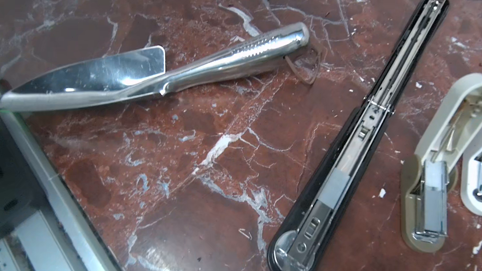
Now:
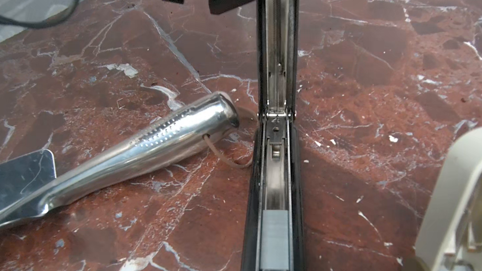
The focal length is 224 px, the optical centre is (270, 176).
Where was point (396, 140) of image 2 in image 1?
[420, 86]
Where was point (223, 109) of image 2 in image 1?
[302, 38]
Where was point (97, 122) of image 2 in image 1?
[186, 32]
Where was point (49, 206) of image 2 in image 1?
[166, 90]
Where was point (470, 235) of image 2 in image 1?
[450, 142]
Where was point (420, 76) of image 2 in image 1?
[454, 39]
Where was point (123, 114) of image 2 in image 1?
[207, 29]
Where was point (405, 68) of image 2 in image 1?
[443, 29]
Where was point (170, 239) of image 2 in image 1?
[252, 126]
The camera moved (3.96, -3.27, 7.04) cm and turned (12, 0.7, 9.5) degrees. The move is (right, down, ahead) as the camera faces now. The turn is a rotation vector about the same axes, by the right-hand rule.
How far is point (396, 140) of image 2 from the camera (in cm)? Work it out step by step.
Match in image 1: (420, 86)
Lens distortion: small, but non-square pixels can throw off triangulation
Estimated depth ≈ 16.0 cm
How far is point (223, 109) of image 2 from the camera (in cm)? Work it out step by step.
Match in image 1: (302, 38)
Lens distortion: small, but non-square pixels can throw off triangulation
Estimated depth ≈ 14.2 cm
